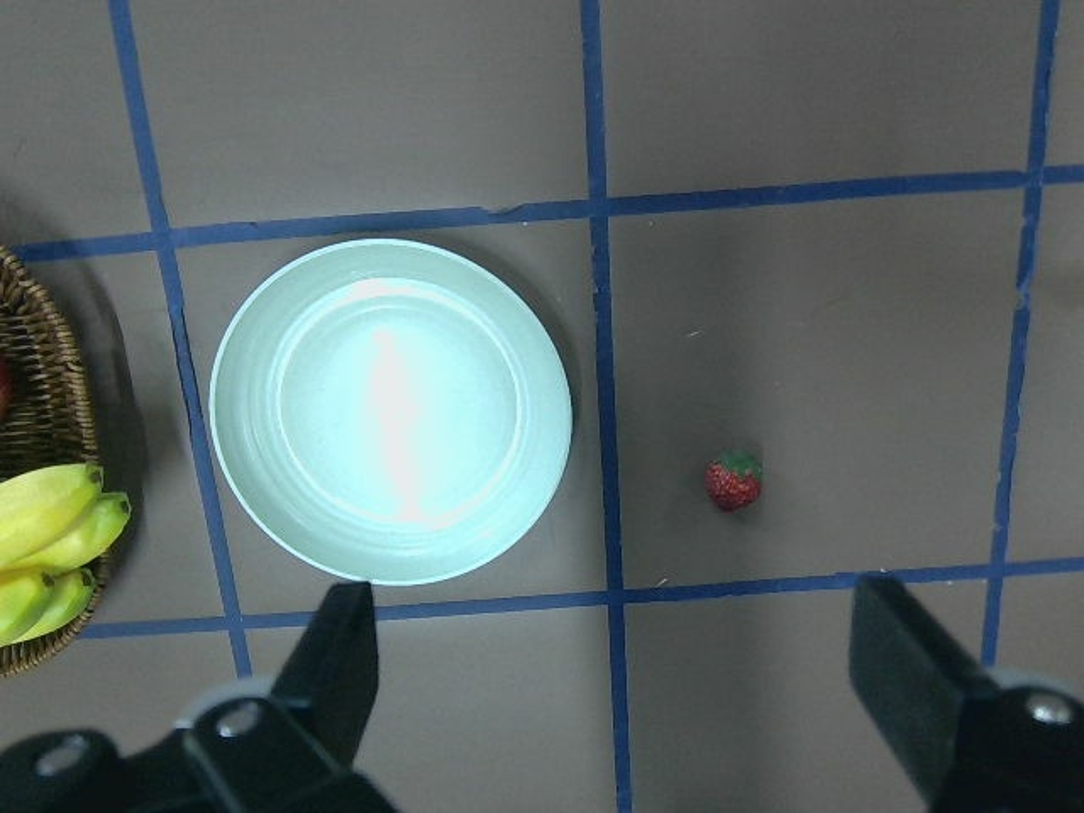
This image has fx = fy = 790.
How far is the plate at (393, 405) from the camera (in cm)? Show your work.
Actual span: about 19.6 cm
Opposite edges: (210, 411), (569, 411)
Span in pixels = 569 - 210 = 359 px
Depth = focal length * actual span / span in pixels = 790 * 19.6 / 359 = 43.1 cm
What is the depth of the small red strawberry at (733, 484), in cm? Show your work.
Actual span: about 3.4 cm
Opposite edges: (733, 451), (733, 510)
Span in pixels = 510 - 451 = 59 px
Depth = focal length * actual span / span in pixels = 790 * 3.4 / 59 = 45.5 cm
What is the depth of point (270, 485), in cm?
45.3
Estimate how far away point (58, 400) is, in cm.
43.9
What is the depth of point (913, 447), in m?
0.472
